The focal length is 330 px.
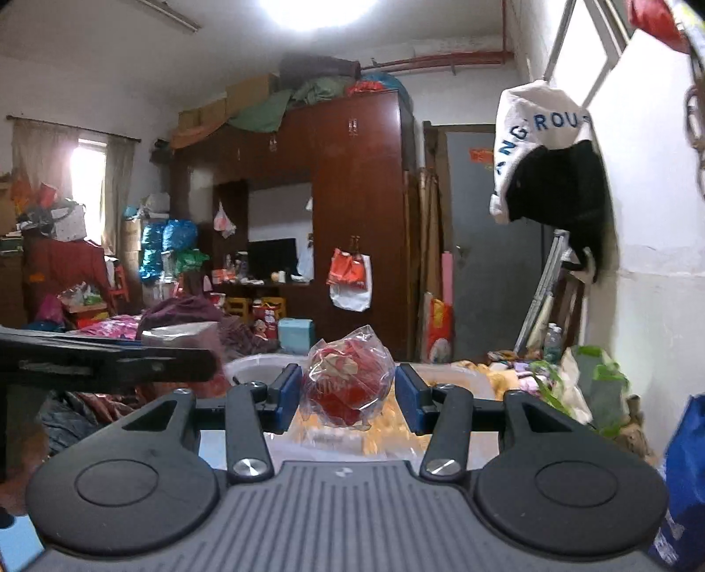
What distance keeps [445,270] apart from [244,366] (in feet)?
8.237

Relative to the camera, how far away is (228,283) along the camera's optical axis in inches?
121.87

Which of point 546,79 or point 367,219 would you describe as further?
point 367,219

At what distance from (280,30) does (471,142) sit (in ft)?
6.790

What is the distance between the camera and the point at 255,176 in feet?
9.416

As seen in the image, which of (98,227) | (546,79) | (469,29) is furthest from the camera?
(98,227)

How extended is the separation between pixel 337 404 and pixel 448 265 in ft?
8.828

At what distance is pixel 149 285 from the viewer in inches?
117.85

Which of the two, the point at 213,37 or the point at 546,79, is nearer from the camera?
the point at 546,79

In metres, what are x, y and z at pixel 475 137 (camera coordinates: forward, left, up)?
(2.384, -1.054, 1.312)

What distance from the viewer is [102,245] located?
2.905 meters

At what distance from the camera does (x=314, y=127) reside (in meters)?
2.567

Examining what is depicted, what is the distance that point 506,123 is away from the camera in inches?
41.74

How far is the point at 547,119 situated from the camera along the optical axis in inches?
40.21

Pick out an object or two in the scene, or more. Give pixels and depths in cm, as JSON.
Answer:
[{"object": "dark red wardrobe", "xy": [357, 197], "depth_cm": 251.5}, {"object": "green bag", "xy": [599, 379], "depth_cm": 57.3}]

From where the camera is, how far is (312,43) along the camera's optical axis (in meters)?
2.561

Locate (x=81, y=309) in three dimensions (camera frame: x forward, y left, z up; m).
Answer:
(2.141, 2.314, -0.129)

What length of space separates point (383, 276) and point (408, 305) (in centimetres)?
29.4
